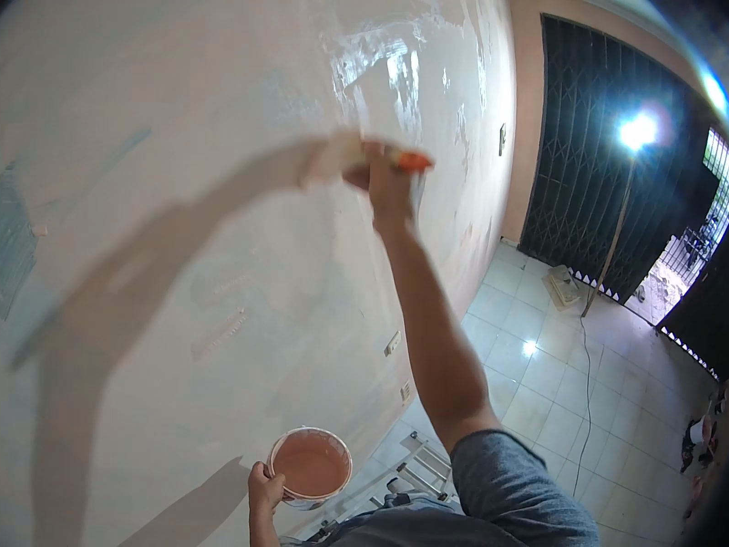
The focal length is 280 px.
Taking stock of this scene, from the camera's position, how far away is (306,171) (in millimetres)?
397

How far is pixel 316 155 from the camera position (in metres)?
0.400

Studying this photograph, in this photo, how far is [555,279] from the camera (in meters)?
2.471

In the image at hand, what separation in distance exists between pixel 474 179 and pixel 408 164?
1.087 m

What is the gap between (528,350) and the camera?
91.68 inches

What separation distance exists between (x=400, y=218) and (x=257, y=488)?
51.9cm

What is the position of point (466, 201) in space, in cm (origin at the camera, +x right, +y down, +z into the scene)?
(48.0, -33.5, 122.1)

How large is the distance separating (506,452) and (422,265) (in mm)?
221

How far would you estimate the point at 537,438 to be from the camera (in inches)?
68.70

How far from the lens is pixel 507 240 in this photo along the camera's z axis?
2964 millimetres

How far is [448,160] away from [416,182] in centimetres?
68.2

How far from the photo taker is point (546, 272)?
8.535ft

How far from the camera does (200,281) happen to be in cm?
31.8

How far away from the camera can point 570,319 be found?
2.173 metres

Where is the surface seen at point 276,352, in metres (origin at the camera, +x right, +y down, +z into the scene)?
(-0.165, 0.151, 0.501)

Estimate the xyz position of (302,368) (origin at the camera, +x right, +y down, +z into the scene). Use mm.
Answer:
(-137, 212, 596)
